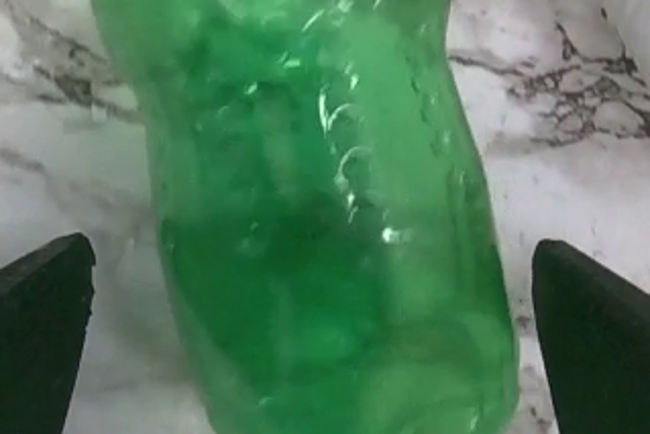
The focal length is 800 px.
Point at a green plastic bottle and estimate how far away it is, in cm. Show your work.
Location: (322, 249)
Edges: (161, 257), (487, 201)
Apparent size = sqrt((487 - 161)**2 + (257 - 201)**2) = 331 px
Real size ~ 5.3 cm
Distance from the camera = focal length * real size / apparent size = 800 * 5.3 / 331 = 12.8 cm
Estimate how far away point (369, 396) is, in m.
0.124
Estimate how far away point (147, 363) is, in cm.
17.0
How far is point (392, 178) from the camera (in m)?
0.117
